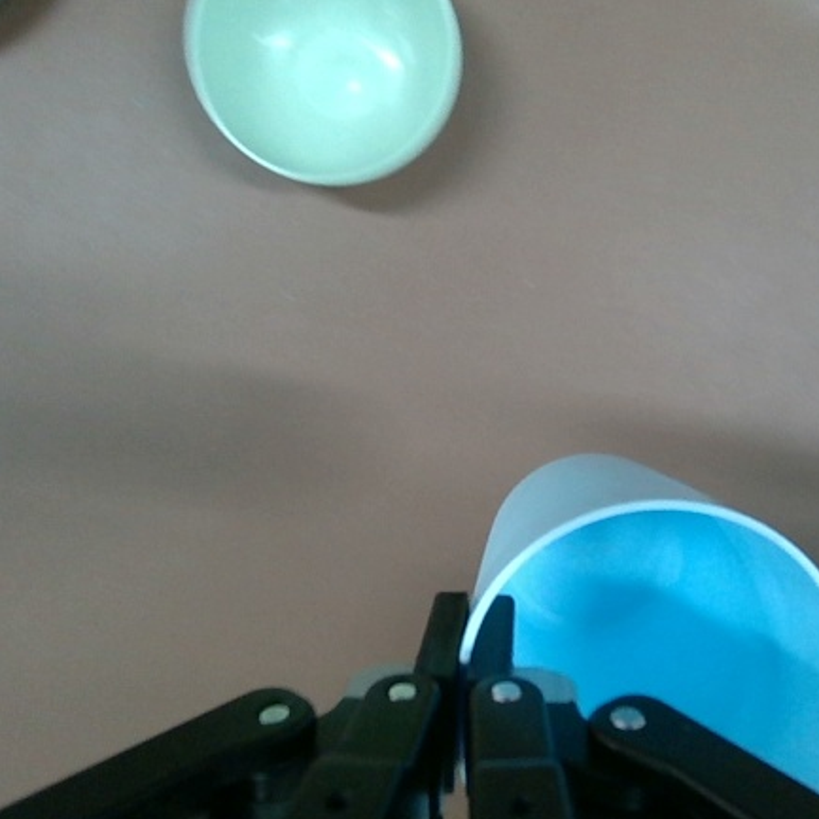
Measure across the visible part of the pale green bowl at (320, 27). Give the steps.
Actual size ~ 13.7 cm
Edges: (186, 54), (460, 54)
Apparent size = 460 - 186 = 274 px
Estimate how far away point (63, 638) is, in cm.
44.7
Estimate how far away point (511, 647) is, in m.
0.139
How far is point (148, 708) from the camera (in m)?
0.456
